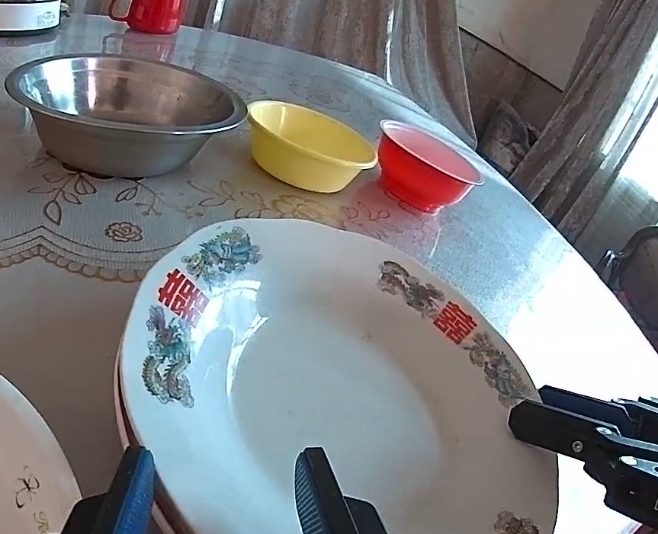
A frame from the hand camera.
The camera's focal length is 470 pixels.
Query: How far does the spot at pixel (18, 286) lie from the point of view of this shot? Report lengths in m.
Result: Roughly 0.185 m.
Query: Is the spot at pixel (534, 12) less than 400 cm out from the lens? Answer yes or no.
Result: Yes.
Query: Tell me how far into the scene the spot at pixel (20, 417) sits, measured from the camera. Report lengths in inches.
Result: Roughly 4.5 in.
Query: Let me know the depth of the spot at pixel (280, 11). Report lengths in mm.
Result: Roughly 1714 mm.
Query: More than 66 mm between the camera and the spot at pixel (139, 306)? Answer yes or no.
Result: Yes.
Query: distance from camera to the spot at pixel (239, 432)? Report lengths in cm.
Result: Roughly 16.7 cm.
